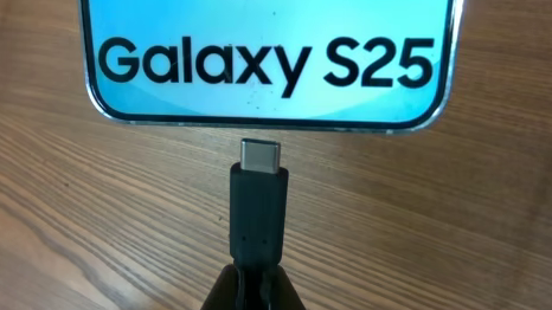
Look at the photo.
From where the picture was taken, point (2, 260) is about 44.5 centimetres away.
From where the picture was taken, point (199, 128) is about 37.6 centimetres away.
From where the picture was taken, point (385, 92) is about 7.2 centimetres away.
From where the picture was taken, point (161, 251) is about 37.2 centimetres away.
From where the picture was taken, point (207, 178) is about 36.5 centimetres away.
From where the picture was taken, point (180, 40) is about 7.0 centimetres away.
